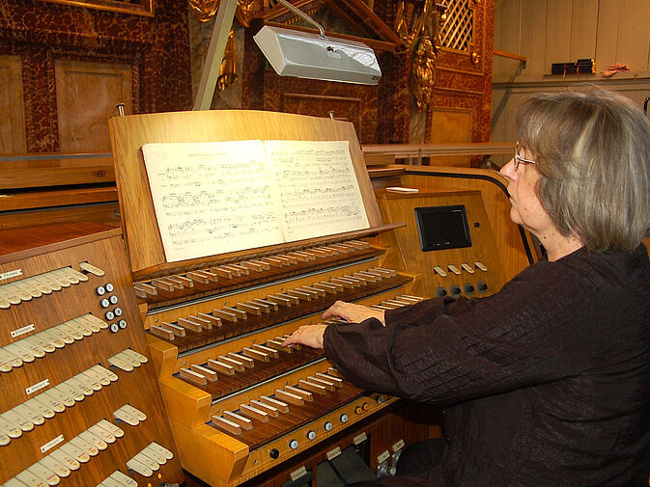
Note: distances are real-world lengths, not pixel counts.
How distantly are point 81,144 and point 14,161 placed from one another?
163 centimetres

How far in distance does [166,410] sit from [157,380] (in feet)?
0.28

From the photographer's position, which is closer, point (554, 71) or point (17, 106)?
point (17, 106)

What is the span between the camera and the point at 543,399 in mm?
1276

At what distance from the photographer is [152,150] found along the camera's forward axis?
187cm

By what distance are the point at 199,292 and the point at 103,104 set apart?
8.37 ft

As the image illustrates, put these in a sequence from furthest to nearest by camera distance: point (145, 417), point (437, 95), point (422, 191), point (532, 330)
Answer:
1. point (437, 95)
2. point (422, 191)
3. point (145, 417)
4. point (532, 330)

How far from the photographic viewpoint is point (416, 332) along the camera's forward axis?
1373 millimetres

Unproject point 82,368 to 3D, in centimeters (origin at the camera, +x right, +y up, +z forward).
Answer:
(-58, -30, 140)

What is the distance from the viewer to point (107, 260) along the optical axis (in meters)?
1.55

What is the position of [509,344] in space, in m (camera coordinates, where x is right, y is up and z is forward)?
(0.39, -0.21, 1.22)

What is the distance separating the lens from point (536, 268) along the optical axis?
130cm

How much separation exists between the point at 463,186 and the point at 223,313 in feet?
6.26

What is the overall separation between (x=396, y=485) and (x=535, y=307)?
72cm

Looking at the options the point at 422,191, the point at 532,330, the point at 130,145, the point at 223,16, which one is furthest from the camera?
the point at 422,191

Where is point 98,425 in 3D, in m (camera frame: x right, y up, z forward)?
(-0.53, -0.43, 1.37)

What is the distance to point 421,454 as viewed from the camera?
2033 mm

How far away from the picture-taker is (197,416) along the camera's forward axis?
60.0 inches

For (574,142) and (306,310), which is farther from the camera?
(306,310)

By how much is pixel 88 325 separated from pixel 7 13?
2.69m

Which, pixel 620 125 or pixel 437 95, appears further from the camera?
pixel 437 95

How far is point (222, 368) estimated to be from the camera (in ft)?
5.65

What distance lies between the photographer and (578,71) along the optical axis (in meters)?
7.30
